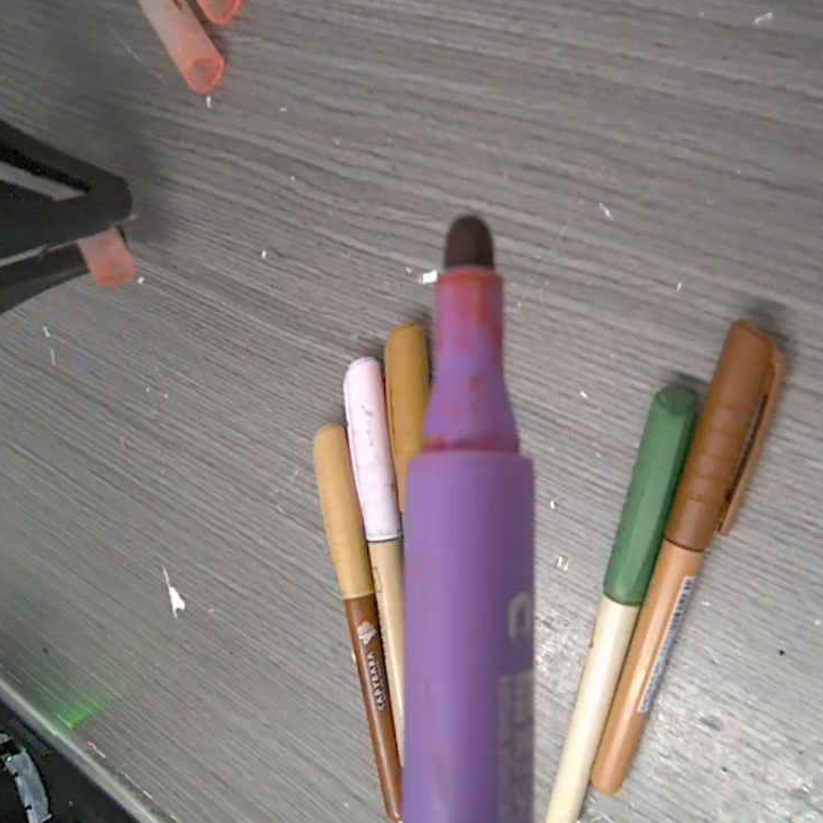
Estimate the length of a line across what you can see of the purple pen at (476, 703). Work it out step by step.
Real size: about 1.2 cm
Endpoints: (408, 703), (531, 704)
Size in the image = sqrt((531 - 408)^2 + (704 - 703)^2) = 123 px
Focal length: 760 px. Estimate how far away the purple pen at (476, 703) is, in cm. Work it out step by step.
Distance = focal length * real size / size in the image = 760 * 1.2 / 123 = 7.4 cm
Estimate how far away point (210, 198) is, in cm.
30.2
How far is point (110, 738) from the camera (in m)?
0.384
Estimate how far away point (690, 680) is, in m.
0.231
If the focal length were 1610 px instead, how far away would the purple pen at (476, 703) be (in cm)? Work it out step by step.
Distance = focal length * real size / size in the image = 1610 * 1.2 / 123 = 15.7 cm
